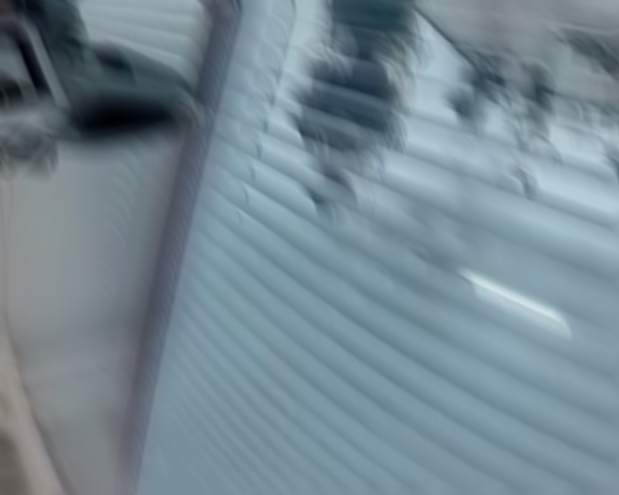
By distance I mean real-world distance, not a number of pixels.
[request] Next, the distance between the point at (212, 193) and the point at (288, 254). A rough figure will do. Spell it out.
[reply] Ten centimetres.
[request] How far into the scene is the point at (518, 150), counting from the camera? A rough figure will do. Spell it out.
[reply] Nineteen centimetres.
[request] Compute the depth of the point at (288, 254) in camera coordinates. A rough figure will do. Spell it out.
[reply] Thirty centimetres.
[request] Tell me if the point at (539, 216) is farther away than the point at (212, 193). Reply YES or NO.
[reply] NO.
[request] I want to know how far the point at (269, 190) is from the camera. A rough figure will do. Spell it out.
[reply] Thirty centimetres.
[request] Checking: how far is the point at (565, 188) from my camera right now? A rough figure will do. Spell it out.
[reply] Eighteen centimetres.
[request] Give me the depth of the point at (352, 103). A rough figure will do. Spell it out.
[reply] Twenty-four centimetres.
